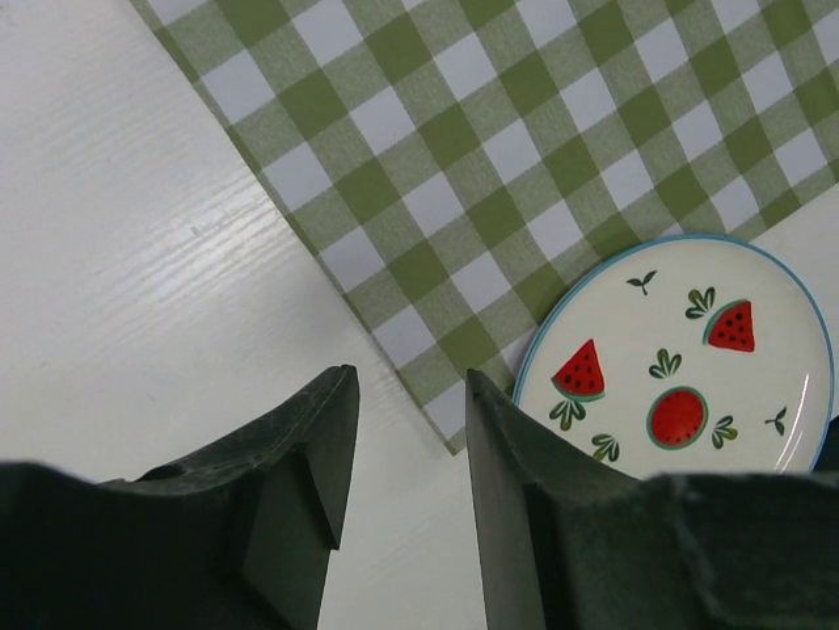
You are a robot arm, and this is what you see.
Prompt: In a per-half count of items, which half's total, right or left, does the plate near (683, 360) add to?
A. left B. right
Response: B

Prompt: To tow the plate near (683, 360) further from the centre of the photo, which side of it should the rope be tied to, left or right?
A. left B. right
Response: B

